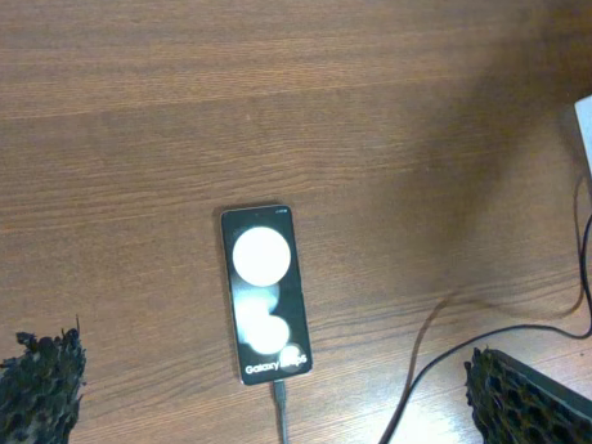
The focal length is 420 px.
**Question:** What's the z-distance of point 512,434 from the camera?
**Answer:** 9 cm.

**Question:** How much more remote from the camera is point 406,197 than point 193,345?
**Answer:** 8 cm.

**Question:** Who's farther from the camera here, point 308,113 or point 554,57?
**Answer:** Point 554,57.

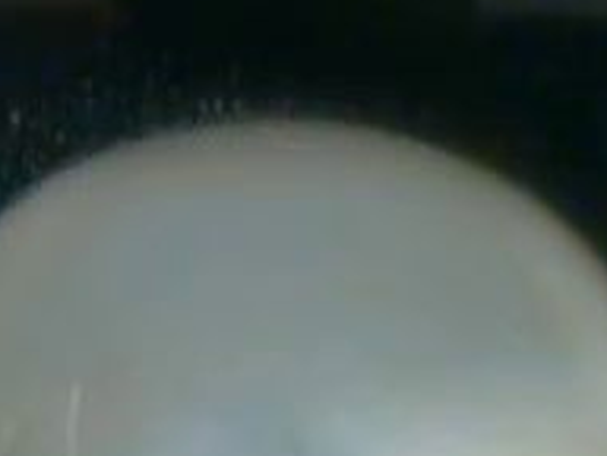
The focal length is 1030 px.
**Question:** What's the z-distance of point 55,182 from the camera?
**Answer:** 7 cm.

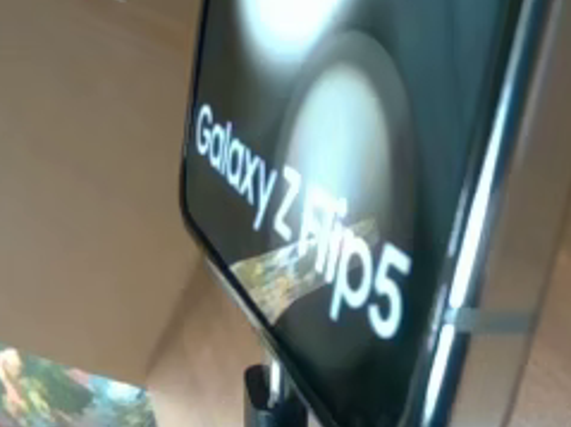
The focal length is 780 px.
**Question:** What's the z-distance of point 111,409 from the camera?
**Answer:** 252 cm.

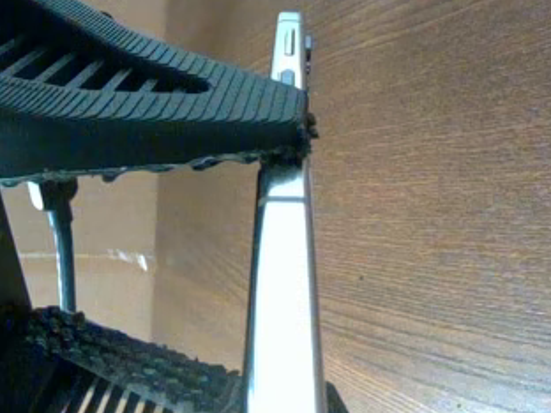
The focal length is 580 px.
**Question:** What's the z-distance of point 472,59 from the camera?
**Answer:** 24 cm.

